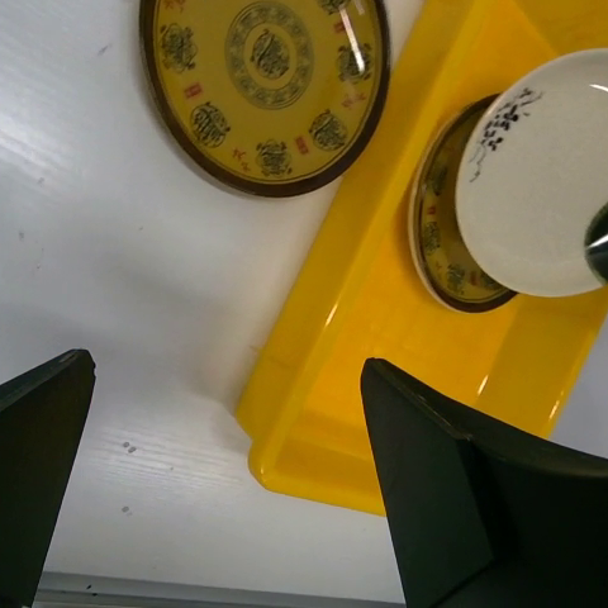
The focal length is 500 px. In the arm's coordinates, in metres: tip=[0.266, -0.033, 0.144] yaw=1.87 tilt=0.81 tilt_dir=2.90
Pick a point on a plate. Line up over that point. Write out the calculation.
Plate: at (267, 89)
Going straight down, the gripper lands at: (116, 294)
Error right in the picture ≈ 0.087 m
Error up in the picture ≈ 0.110 m
Picture right, in the arm's axes = (cos(yaw), sin(yaw)) = (cos(1.87), sin(1.87)) = (-0.295, 0.956)
Picture up, in the arm's axes = (-sin(yaw), cos(yaw)) = (-0.956, -0.295)
Move = error right × picture right + error up × picture up = 0.087 × (-0.295, 0.956) + 0.110 × (-0.956, -0.295) = (-0.131, 0.051) m
Goal = tip + move = (0.266, -0.033) + (-0.131, 0.051) = (0.135, 0.018) m
Length of the move = √((-0.131)² + 0.051²) = 0.141 m
Lined up before the move (within 0.02 m)? 0.141 ≥ 0.02, so no
